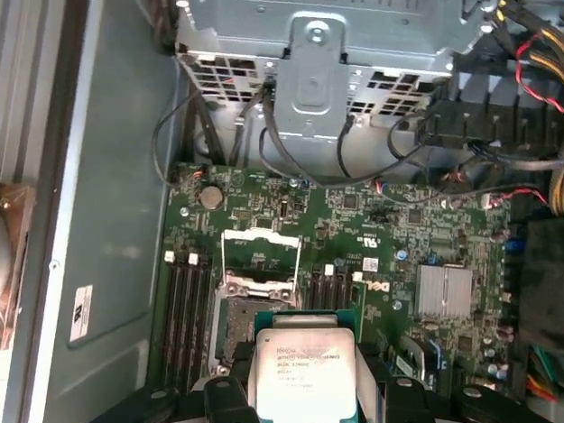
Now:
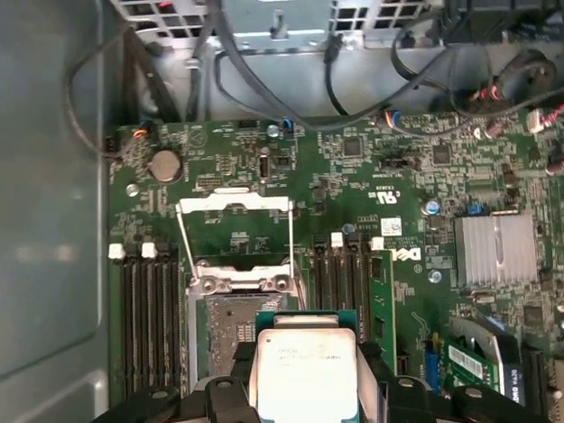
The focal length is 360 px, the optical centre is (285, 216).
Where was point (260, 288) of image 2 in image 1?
[269, 296]
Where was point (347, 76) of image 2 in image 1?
[354, 145]
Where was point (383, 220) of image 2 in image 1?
[365, 259]
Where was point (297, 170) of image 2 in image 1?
[307, 213]
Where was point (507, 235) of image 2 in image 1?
[452, 283]
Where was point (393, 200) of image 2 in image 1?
[375, 245]
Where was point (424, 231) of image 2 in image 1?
[394, 271]
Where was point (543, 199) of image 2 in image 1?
[485, 259]
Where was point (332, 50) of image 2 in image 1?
[345, 129]
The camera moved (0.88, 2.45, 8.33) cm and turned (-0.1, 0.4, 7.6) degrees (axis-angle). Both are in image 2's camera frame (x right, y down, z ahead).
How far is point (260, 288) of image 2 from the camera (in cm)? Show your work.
In image 1: (269, 296)
Lens distortion: small
With the camera's turn undone = (269, 296) rotated by (0.1, -0.4, -7.6) degrees = (277, 297)
Disparity in x = 277 - 260 = 17 px
Pixels from centre = 277 - 285 = -8 px
Depth = (focal length * move right - pixels from centre * move ahead) / disparity = (360 * 0.88 - (-8) * 8.33) / 17 = (316.8 - (-66.64)) / 17 = 383.44 / 17 = 22.6 cm
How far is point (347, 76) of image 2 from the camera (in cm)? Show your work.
In image 1: (354, 145)
Lens distortion: small
With the camera's turn undone = (354, 145) rotated by (0.1, -0.4, -7.6) degrees = (341, 136)
Disparity in y = 136 - 76 = 60 px
Pixels from centre = 136 - 216 = -80 px
Depth = (focal length * move down - pixels from centre * move ahead) / disparity = (360 * 2.45 - (-80) * 8.33) / 60 = (882 - (-666.4)) / 60 = 1548.4 / 60 = 25.8 cm
